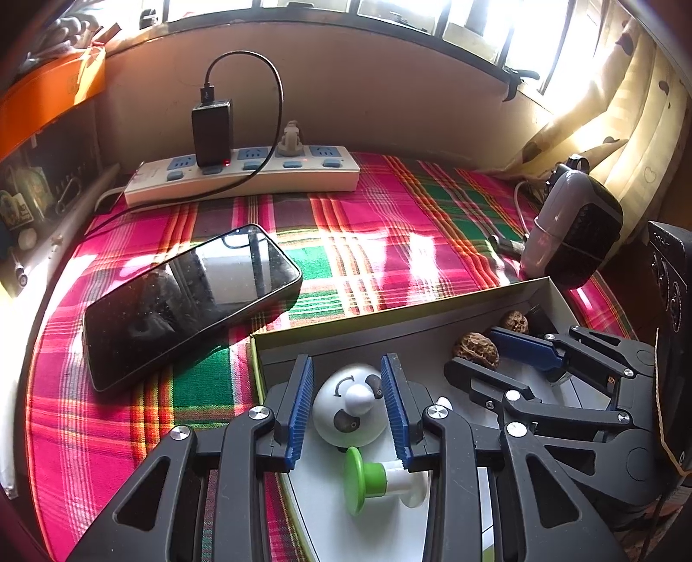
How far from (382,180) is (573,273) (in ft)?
0.82

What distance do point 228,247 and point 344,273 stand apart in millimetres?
87

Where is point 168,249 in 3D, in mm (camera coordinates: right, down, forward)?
(-147, -37, 183)

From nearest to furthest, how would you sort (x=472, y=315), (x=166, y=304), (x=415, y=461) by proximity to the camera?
(x=415, y=461)
(x=166, y=304)
(x=472, y=315)

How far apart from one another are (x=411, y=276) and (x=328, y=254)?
2.59 inches

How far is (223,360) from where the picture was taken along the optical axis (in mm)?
138

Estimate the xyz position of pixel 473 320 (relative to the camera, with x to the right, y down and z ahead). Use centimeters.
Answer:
(9.6, 2.0, 18.3)

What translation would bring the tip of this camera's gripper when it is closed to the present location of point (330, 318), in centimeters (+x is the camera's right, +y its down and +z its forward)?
(-0.9, -1.9, 3.7)

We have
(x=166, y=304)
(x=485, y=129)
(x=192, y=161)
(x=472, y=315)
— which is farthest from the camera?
(x=485, y=129)

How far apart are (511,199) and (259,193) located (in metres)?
0.40

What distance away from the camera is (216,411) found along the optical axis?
0.12 meters

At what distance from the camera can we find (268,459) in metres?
0.06

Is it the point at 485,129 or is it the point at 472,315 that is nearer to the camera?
the point at 472,315

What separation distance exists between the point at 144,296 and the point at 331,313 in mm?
128

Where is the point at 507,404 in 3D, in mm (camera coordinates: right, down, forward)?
(73, 50, 97)

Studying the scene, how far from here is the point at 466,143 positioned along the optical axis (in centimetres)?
39.7

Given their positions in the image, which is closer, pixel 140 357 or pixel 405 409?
pixel 405 409

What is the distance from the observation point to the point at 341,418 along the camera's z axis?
0.11 meters

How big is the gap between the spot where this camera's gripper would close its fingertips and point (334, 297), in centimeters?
5.8

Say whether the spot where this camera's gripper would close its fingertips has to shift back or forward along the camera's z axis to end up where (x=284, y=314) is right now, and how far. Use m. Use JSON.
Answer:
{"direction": "forward", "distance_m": 0.033}

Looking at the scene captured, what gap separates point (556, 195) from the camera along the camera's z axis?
17.8 centimetres

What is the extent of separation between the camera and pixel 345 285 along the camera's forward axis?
18.6cm

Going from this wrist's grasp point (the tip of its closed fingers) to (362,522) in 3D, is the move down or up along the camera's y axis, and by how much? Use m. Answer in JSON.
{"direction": "down", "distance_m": 0.078}

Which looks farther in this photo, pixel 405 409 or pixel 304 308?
pixel 304 308

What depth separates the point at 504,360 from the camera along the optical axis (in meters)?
0.17

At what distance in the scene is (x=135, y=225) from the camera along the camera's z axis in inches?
7.59

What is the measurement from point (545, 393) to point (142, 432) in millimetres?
273
